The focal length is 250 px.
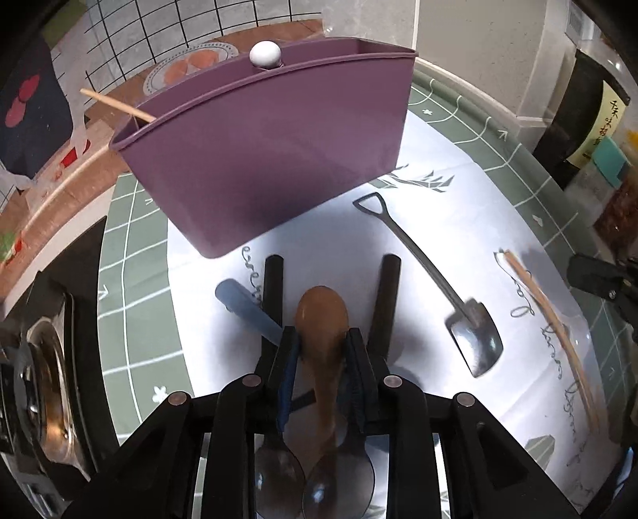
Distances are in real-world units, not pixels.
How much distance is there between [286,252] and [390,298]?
0.241 feet

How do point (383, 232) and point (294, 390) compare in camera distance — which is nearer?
point (294, 390)

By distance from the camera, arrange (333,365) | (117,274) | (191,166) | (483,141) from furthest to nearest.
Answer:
1. (483,141)
2. (117,274)
3. (333,365)
4. (191,166)

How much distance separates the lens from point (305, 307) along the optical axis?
0.14m

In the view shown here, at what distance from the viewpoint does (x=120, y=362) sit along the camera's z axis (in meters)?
0.13

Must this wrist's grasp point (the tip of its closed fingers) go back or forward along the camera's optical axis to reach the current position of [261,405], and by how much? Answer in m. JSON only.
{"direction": "back", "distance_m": 0.058}

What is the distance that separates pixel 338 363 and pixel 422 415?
0.07 metres

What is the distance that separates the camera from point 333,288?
0.493 feet

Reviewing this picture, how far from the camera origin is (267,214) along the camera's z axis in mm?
157

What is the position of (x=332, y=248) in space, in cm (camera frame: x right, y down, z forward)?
(0.8, -1.4, 16.3)

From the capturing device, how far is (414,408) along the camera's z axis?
0.06 meters

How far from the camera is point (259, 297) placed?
0.493 ft

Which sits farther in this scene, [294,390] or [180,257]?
[180,257]

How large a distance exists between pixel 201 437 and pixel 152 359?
9.7 cm

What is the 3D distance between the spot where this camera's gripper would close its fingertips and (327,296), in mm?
22

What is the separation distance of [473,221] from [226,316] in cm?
19.8

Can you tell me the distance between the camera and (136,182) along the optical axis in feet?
0.72

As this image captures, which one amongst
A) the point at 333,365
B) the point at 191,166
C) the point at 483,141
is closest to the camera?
the point at 191,166

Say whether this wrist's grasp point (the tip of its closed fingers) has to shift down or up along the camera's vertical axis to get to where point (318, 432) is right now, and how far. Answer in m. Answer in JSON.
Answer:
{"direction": "down", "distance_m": 0.052}

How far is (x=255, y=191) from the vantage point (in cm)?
13.7

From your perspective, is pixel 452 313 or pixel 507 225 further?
pixel 507 225

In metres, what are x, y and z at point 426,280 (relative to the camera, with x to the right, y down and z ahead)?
(0.070, 0.007, 0.149)

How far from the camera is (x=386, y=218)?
172 mm

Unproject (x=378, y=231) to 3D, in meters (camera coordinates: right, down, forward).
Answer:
(0.041, -0.027, 0.167)

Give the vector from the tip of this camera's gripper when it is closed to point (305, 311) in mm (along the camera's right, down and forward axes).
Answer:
(-8, -12, 3)

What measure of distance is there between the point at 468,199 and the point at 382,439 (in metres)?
0.19
